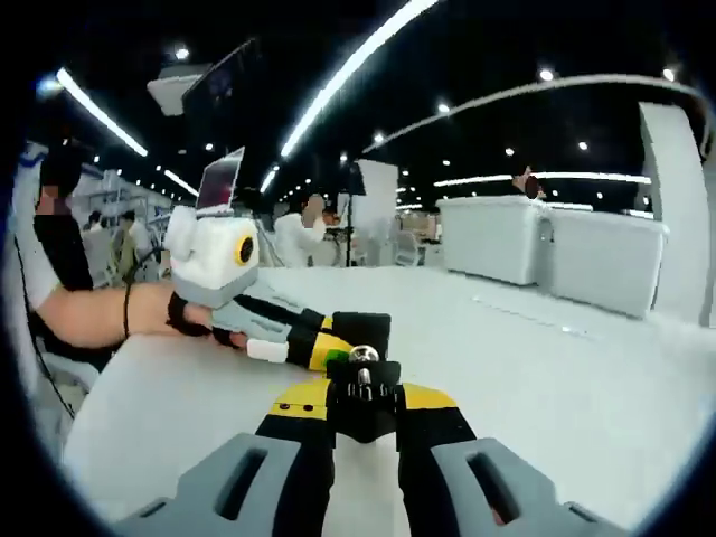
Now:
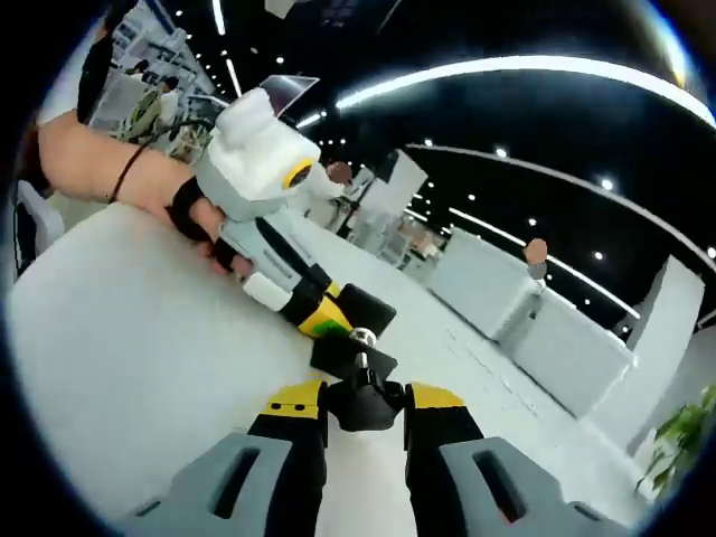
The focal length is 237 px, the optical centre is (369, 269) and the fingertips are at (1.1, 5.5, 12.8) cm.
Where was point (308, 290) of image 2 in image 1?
[301, 334]
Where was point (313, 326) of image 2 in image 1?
[320, 360]
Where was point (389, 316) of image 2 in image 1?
[385, 322]
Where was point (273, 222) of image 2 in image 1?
[253, 292]
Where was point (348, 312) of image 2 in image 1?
[347, 336]
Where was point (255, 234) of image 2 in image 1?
[239, 310]
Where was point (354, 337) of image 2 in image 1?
[353, 357]
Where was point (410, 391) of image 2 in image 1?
[402, 393]
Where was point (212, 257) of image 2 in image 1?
[218, 342]
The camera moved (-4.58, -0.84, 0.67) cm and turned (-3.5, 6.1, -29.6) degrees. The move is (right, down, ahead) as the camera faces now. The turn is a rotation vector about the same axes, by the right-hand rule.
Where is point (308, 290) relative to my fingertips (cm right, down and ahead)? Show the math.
Same point in image 1: (301, 334)
Lens distortion: too large to triangulate
Depth ~ 16.4 cm
Right of the camera ~ -4.4 cm
Down from the camera ~ 1.5 cm
From the fingertips = (right, down, depth) - fingertips = (-4.4, 1.5, 16.4) - (1.1, 5.5, 12.8) = (-5.5, -4.0, 3.6) cm
Between the fingers? no
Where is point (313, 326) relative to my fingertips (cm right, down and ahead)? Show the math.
Same point in image 1: (320, 360)
Lens distortion: too large to triangulate
Depth ~ 16.5 cm
Right of the camera ~ -4.1 cm
Down from the camera ~ 4.1 cm
From the fingertips = (right, down, depth) - fingertips = (-4.1, 4.1, 16.5) - (1.1, 5.5, 12.8) = (-5.2, -1.4, 3.7) cm
Between the fingers? no
